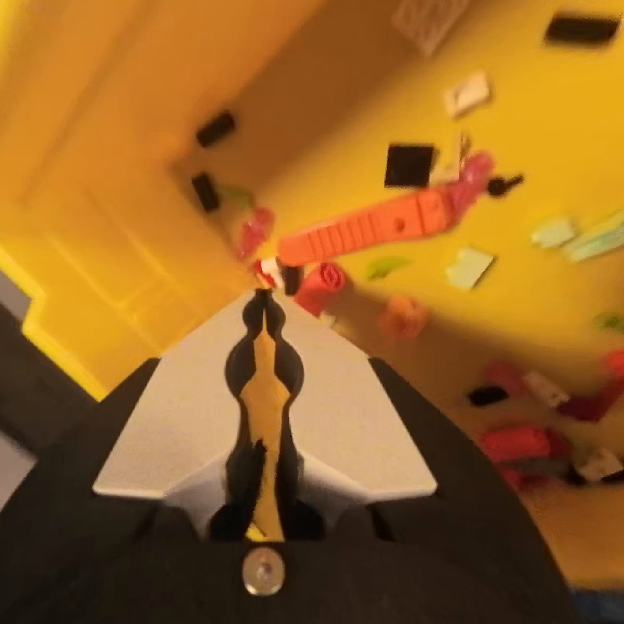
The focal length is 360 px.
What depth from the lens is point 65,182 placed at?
0.108m

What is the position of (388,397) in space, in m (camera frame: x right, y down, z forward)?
(0.017, 0.021, 0.087)

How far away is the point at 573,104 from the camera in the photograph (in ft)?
0.432

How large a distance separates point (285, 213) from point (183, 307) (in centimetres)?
6.4

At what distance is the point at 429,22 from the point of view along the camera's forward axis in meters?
0.126

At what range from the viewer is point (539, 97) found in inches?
5.20

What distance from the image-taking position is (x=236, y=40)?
11.3cm

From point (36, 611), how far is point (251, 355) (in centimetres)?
7.2

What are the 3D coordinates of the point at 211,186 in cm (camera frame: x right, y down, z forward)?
(-4.8, -5.8, 16.3)

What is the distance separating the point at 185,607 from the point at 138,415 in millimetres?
41

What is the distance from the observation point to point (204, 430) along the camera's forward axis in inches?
2.85

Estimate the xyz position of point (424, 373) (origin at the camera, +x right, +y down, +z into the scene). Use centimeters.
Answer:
(5.8, 3.4, 19.9)

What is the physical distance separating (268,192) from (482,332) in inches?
4.72

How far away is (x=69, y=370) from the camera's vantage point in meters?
0.100

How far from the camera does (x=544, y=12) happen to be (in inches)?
4.78

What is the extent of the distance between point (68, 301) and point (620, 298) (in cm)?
20.8

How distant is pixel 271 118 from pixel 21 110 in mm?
94

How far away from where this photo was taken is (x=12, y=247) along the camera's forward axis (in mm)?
95
